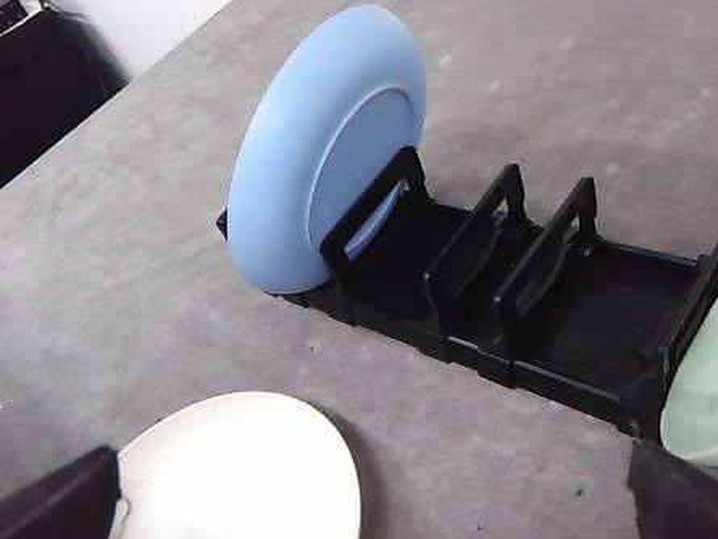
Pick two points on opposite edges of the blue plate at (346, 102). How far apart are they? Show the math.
Physical size ≈ 18.1 cm
Edge pixels: (240, 270), (402, 25)
Apparent size = √((402 − 240)² + (270 − 25)²) = 294 px
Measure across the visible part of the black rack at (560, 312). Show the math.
Physical size ≈ 22.5 cm
Edge pixels: (365, 192), (698, 323)
Apparent size = √((698 − 365)² + (323 − 192)²) = 358 px
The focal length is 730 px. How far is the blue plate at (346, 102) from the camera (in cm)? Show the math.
Depth = focal length × physical size / apparent size = 730 × 18.1 / 294 = 44.9 cm
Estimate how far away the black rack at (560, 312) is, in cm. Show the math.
Depth = focal length × physical size / apparent size = 730 × 22.5 / 358 = 45.9 cm
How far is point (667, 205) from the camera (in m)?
0.49
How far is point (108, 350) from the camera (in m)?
0.60
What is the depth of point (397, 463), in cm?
43.4
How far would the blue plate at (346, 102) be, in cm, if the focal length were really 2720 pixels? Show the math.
Depth = focal length × physical size / apparent size = 2720 × 18.1 / 294 = 167.5 cm
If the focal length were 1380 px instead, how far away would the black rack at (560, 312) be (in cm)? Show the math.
Depth = focal length × physical size / apparent size = 1380 × 22.5 / 358 = 86.7 cm
